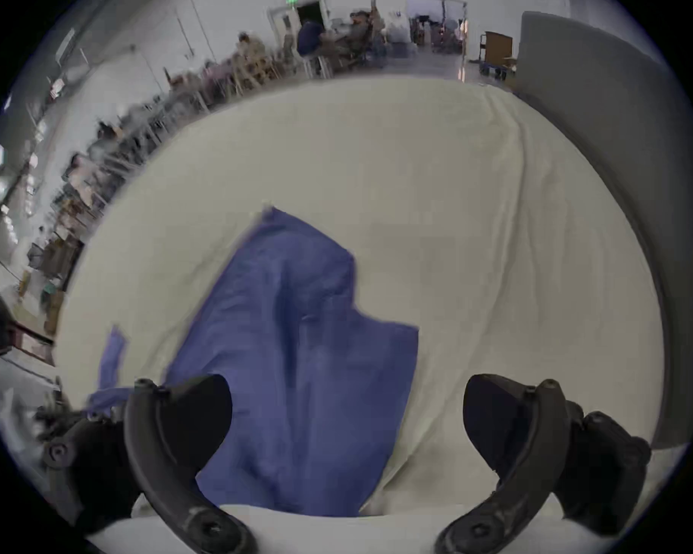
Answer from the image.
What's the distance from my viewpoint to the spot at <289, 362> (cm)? 18.7 cm from the camera.
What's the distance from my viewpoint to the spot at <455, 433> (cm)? 14.1 cm from the camera.
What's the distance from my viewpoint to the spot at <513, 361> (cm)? 16.0 cm from the camera.
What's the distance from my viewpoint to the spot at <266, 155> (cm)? 38.1 cm from the camera.
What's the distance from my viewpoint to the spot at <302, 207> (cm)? 28.3 cm from the camera.
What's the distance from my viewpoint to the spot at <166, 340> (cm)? 21.4 cm from the camera.
